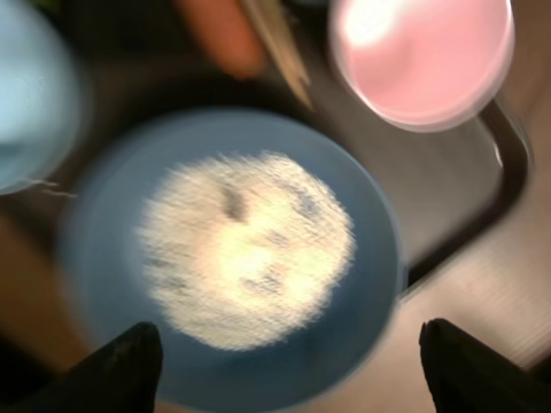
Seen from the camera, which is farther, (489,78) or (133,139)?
(133,139)

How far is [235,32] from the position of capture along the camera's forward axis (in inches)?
8.26

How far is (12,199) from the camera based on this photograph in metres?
0.258

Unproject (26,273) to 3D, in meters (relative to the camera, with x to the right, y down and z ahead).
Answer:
(-0.180, 0.049, 0.276)

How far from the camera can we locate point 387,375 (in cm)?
30.2

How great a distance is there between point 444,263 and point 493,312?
0.211 feet

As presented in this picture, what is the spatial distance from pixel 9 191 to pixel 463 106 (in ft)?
0.921

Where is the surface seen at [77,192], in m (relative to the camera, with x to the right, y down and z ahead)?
(-0.134, -0.010, 0.257)

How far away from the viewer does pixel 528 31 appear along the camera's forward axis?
23.2 cm

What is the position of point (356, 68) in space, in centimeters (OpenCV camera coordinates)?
(3.7, -6.3, 16.9)

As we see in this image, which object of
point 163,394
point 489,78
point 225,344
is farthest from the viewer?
point 225,344

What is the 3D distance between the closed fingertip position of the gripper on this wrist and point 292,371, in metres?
0.185

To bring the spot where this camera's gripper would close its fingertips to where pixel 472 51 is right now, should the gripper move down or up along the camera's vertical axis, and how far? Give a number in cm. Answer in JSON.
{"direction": "up", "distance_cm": 10.5}

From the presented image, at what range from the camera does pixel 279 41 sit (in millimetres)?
231

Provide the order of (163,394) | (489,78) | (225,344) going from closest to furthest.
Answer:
(489,78) < (163,394) < (225,344)

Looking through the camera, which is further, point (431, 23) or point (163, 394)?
point (163, 394)

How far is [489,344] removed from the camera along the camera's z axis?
0.295 meters

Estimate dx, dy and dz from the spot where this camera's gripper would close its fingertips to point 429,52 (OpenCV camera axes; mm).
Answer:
(71, -108, 81)

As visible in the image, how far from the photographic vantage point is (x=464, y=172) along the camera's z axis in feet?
0.838

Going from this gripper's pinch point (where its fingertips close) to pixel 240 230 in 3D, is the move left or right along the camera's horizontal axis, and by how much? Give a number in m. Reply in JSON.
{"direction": "left", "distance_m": 0.027}

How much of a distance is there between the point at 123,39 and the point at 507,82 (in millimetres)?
249

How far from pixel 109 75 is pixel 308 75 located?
0.125 meters

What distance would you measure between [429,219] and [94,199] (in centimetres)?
23.4

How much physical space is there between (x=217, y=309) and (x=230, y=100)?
146 millimetres

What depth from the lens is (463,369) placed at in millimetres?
73

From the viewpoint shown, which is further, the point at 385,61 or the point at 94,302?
the point at 94,302

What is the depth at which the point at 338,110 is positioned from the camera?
0.243 metres
